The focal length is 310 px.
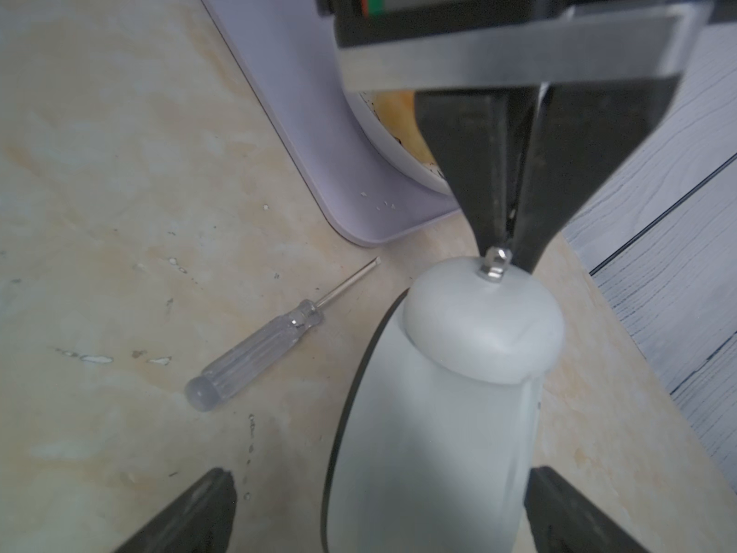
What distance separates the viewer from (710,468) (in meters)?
0.41

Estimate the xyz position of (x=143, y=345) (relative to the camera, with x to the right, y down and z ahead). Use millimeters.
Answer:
(-100, 29, 140)

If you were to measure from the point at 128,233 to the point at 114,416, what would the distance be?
7.9 cm

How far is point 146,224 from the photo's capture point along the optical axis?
16.1cm

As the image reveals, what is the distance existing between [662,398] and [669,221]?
232 mm

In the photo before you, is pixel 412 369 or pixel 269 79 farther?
pixel 269 79

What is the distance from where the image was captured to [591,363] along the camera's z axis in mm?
346

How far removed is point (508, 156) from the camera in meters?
0.08

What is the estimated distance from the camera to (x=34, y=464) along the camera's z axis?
4.35 inches

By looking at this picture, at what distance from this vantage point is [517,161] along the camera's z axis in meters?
0.08

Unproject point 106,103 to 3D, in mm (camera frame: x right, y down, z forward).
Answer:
(-138, -85, 175)

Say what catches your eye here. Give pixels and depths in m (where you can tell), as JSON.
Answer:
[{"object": "clear-handled silver screwdriver", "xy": [254, 354]}, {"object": "beige marbled bench", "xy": [61, 168], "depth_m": 0.153}, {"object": "round white twin-bell alarm", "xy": [430, 421], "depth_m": 0.083}]

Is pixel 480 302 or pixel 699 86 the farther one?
pixel 699 86

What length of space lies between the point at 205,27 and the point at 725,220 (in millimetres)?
577

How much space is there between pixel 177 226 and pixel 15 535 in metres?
0.12

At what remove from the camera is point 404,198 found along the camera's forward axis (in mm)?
267

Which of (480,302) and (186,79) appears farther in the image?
(186,79)

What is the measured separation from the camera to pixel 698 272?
39.5cm
